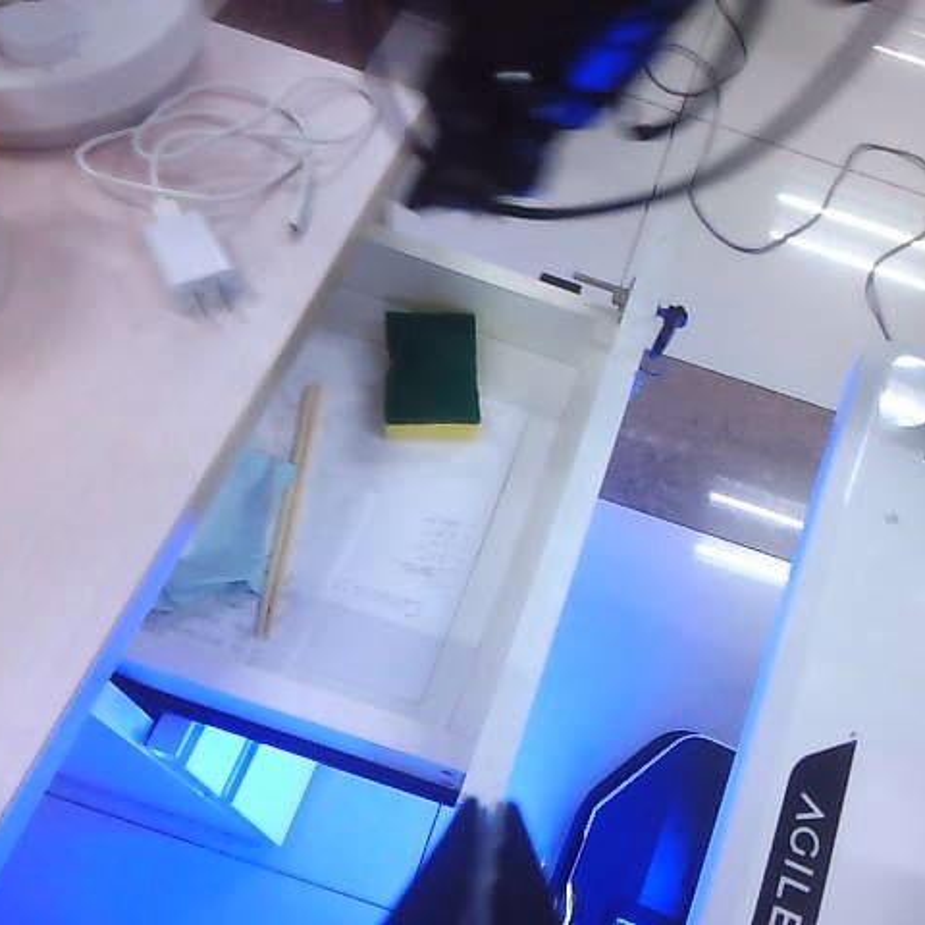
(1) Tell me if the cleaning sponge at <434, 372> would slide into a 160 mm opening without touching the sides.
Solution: yep
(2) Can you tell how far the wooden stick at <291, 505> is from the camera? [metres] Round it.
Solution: 0.62 m
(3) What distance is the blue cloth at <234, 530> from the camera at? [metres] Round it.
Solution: 0.58 m
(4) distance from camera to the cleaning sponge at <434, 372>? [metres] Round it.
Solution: 0.67 m
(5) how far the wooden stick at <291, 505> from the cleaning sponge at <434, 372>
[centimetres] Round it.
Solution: 15 cm
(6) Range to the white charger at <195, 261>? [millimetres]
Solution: 478 mm
